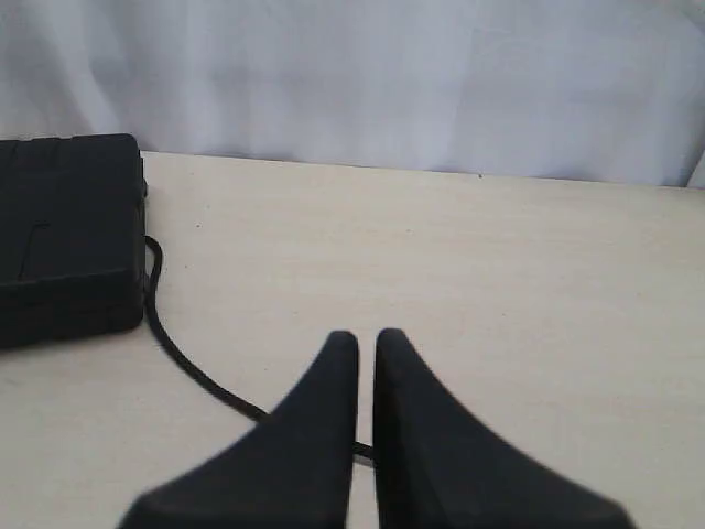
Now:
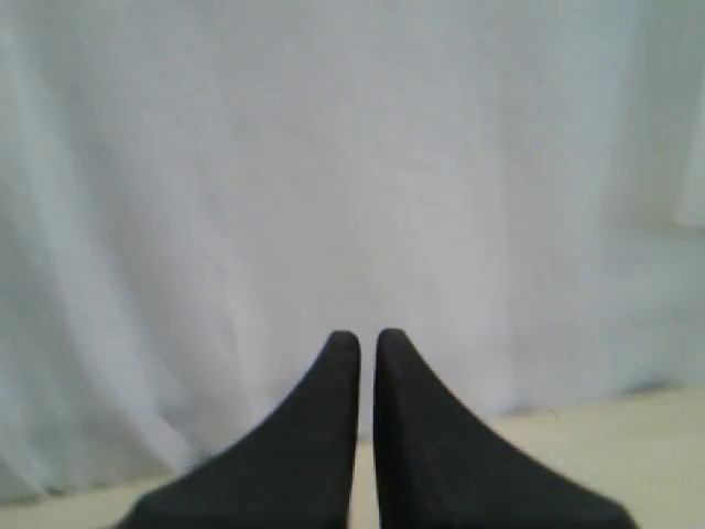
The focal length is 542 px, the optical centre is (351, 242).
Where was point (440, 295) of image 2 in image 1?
out of view
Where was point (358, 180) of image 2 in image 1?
out of view
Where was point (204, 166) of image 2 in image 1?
out of view
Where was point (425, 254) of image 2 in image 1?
out of view
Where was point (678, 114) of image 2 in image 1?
out of view
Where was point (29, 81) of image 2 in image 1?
out of view
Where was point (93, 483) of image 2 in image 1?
out of view
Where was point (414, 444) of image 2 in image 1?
on the gripper
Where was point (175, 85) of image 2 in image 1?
out of view
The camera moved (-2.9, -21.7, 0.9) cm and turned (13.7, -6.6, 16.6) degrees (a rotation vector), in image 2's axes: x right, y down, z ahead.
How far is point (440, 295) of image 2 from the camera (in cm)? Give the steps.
In image 1: out of view, so can't triangulate
Estimated depth ≈ 63.8 cm
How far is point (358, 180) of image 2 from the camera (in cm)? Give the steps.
In image 1: out of view, so can't triangulate
Estimated depth ≈ 58.6 cm
